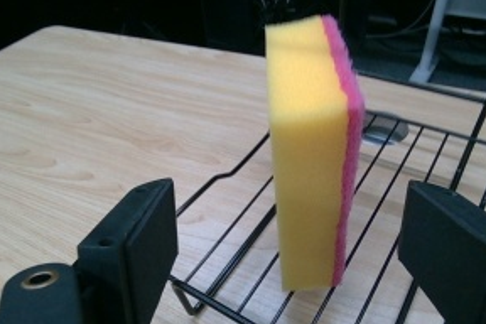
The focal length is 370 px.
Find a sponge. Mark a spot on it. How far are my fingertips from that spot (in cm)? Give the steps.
Where the fingertips would meet: pixel (288, 213), depth ≈ 11.2 cm
Sponge: pixel (316, 103), depth ≈ 11.2 cm
Ahead = object depth - fingertip depth = 11.2 - 11.2 = 0.0 cm
Right of the fingertips ≈ 0.9 cm
Down from the fingertips ≈ -3.4 cm
Total distance = √(ahead² + right² + down²) = √(0.0² + 0.9² + (-3.4)²) = 3.5 cm
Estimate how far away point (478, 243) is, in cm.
7.2
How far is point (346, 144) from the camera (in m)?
0.117
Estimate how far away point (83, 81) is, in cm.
44.3
